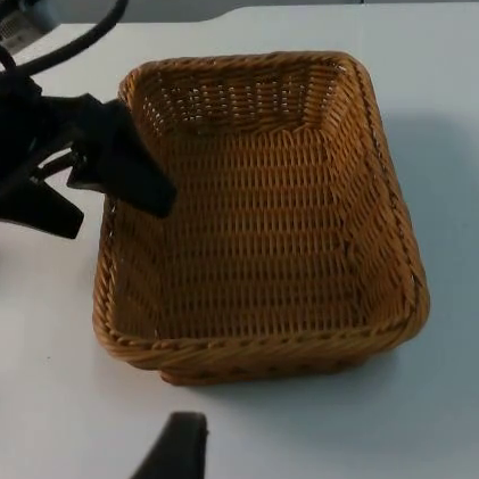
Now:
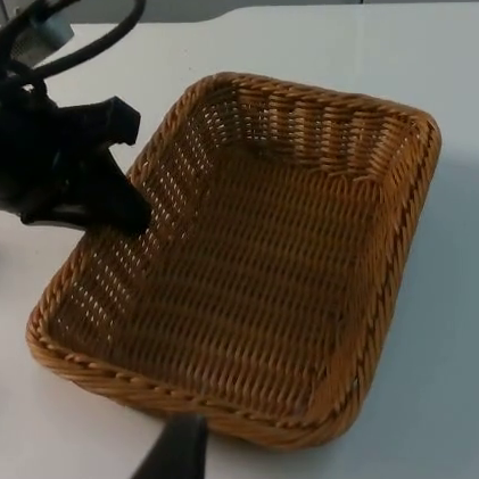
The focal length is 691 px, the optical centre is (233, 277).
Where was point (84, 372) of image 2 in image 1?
moved
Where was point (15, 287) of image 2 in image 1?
[15, 286]
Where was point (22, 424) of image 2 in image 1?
[22, 423]
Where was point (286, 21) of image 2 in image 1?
[285, 20]
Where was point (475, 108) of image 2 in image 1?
[474, 106]
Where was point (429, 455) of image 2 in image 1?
[430, 452]
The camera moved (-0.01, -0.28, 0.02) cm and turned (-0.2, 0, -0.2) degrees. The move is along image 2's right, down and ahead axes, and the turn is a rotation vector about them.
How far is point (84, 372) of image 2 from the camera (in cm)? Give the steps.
In image 1: it moved, so can't triangulate
Depth by eye ≈ 39.3 cm
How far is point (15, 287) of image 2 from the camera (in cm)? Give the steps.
In image 1: (15, 286)
Lens distortion: small
Without the rotation = (15, 286) rotated by (0.2, 0, 0.2) degrees = (15, 283)
Disparity in y = 283 − 287 = -4 px, too small to triangulate
Depth by eye ≈ 51.2 cm
